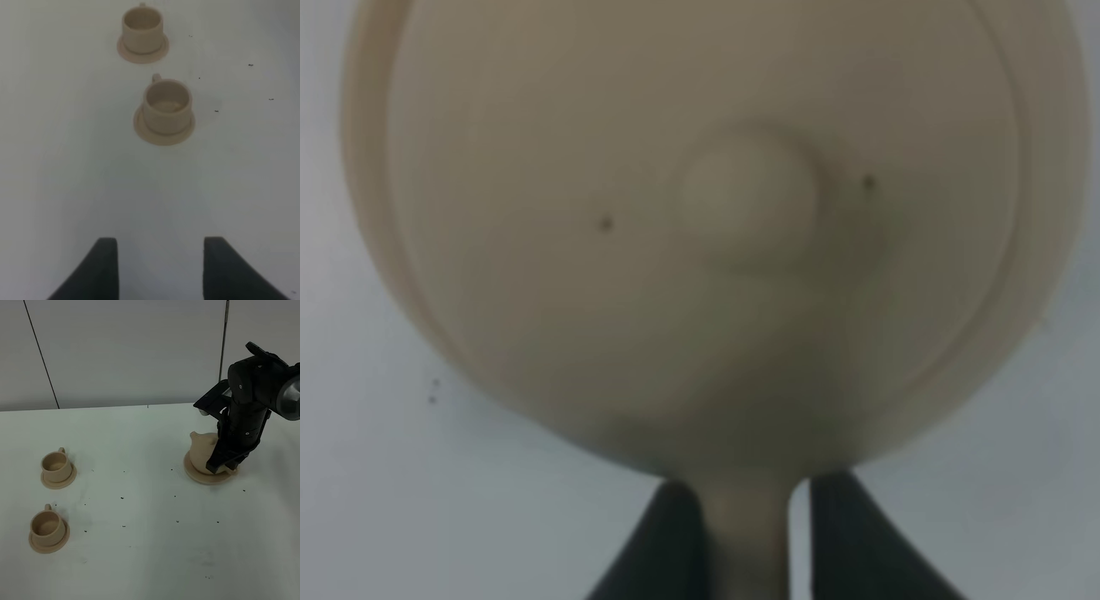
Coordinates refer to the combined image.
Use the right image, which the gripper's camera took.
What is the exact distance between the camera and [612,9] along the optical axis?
0.414ft

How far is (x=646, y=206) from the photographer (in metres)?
0.131

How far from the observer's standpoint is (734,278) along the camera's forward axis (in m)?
0.132

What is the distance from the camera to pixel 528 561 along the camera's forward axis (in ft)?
0.523

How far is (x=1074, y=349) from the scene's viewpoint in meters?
0.162

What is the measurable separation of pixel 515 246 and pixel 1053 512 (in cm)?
11.7

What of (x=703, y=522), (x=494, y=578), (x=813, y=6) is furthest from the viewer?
(x=494, y=578)

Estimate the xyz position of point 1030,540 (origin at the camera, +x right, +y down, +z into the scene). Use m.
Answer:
(0.066, 0.048, 0.170)

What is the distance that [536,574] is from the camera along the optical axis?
0.160 meters

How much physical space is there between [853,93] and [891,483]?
0.077 m

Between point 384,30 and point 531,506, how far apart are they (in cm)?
8.5

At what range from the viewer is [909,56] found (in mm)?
131

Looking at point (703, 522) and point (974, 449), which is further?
point (974, 449)

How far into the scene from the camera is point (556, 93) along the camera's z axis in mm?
129

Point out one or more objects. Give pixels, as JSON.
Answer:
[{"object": "teapot", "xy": [721, 211]}]

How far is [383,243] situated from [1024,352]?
117 millimetres

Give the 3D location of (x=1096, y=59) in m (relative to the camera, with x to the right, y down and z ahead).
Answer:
(0.069, -0.042, 0.150)

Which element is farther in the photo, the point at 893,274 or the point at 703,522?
the point at 893,274
